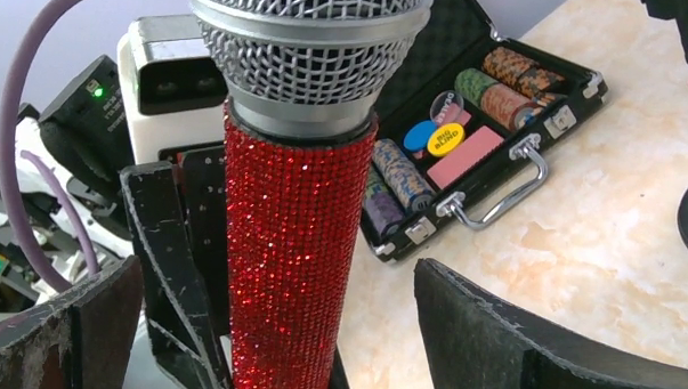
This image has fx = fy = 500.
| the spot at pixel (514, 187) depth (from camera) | 21.6 inches |
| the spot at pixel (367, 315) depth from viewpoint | 22.2 inches |
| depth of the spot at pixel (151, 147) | 8.7 inches |
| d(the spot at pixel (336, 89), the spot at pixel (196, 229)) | 5.8 inches |
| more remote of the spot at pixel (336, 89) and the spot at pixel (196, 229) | The spot at pixel (196, 229) |
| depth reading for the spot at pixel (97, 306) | 4.2 inches |
